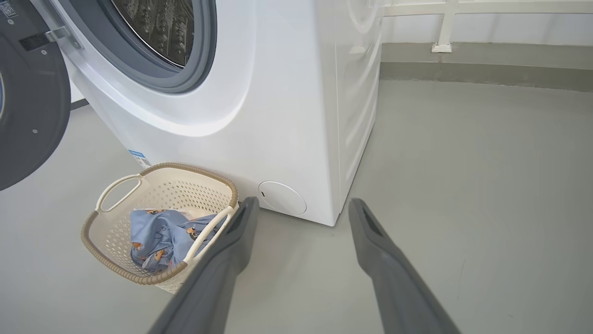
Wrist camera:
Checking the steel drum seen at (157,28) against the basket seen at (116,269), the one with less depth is the basket.
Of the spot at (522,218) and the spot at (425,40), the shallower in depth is the spot at (522,218).
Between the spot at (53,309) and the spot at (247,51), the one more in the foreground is the spot at (247,51).
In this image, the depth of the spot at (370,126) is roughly 60.2 cm.
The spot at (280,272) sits 41.0 cm from the camera.
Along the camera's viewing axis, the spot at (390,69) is 82.9 cm out.
